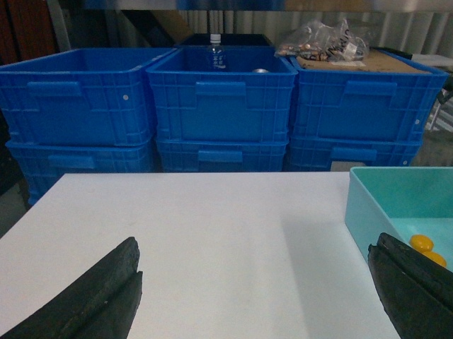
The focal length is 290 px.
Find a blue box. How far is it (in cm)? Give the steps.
Pixel: (180, 155)
Edges: (160, 155), (283, 158)
Size in pixels = sqrt((283 - 160)**2 + (158 - 155)**2) = 123 px
Physical size ~ 28.8 cm
Depth = focal length * physical size / size in pixels = 290 * 28.8 / 123 = 67.9 cm
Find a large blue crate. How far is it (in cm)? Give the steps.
Pixel: (239, 105)
Edges: (154, 94), (290, 94)
Size in pixels = 290 - 154 = 136 px
Physical size ~ 28.4 cm
Depth = focal length * physical size / size in pixels = 290 * 28.4 / 136 = 60.6 cm
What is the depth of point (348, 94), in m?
0.62
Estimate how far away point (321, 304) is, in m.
0.35
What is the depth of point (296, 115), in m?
0.66
